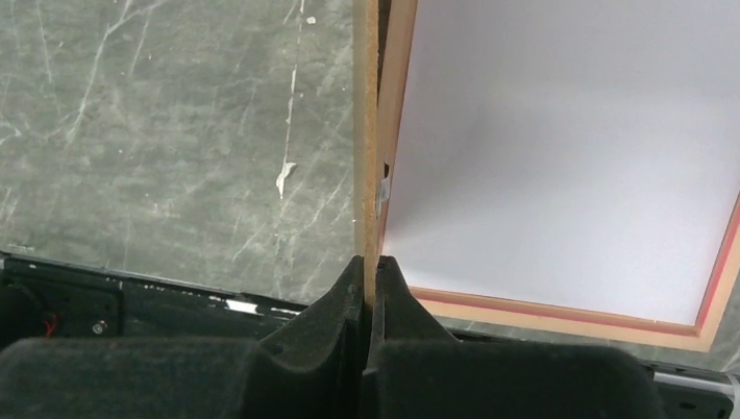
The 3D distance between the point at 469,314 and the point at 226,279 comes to two hundred thirty-four millimetres.
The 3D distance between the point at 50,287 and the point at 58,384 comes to five hundred seven millimetres.
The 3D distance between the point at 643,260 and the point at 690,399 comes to one hundred fifty-seven millimetres.
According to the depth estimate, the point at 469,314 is four hundred sixteen millimetres from the camera.
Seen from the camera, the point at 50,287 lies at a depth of four hundred forty-seven millimetres.
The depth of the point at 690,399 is four hundred twenty-seven millimetres.
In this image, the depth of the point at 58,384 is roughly thirty-two millimetres.
